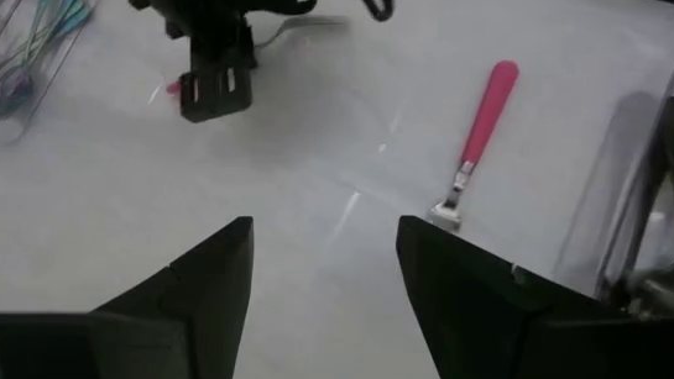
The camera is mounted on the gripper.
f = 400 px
<question>If every pixel's x were replaced by width minus x, which side would the pink handle land on, right or left?</question>
<answer>left</answer>
<question>For the longest reach from an image edge to the pink handle, should the arm enter from the right or left edge?</question>
<answer>left</answer>
